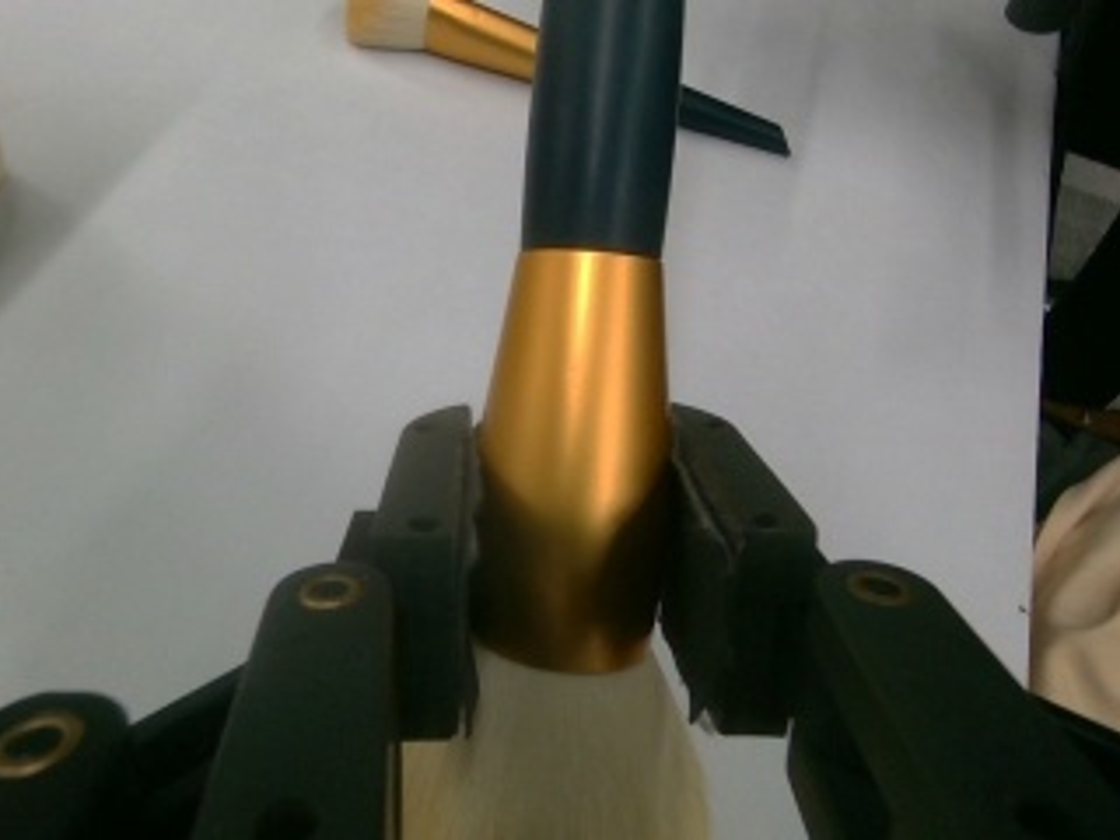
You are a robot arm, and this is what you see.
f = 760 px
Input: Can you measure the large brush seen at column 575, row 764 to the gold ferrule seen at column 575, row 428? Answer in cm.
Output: ~3.3 centimetres
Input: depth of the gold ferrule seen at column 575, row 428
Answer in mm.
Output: ~74 millimetres
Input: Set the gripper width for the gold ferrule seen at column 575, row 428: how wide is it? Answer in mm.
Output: ~19 millimetres
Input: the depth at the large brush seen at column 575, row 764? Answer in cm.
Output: ~7.3 centimetres
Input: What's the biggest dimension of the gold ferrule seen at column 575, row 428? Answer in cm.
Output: ~4.1 centimetres
